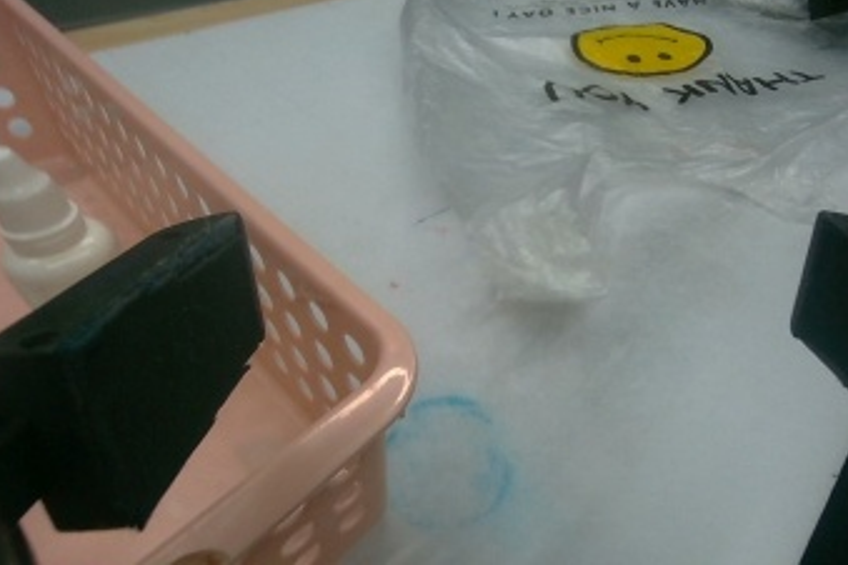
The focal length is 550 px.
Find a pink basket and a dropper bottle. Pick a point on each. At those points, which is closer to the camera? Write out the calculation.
Pink basket: pixel (273, 501), depth ~ 9.4 cm
Dropper bottle: pixel (61, 246), depth ~ 16.7 cm
Compare the depths: 9.4 < 16.7
Closer to the camera: pink basket
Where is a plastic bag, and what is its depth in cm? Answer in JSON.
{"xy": [604, 76], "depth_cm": 41.1}
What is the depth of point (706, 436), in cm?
20.5
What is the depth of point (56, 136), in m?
0.275
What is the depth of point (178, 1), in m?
1.536
